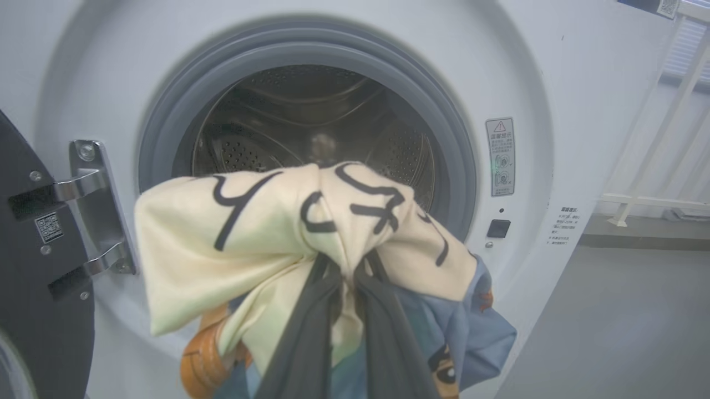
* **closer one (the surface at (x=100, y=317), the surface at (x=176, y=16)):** the surface at (x=176, y=16)
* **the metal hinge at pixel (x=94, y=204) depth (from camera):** 23.9 cm
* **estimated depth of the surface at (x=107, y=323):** 29.0 cm
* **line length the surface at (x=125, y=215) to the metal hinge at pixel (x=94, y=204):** 2.6 cm
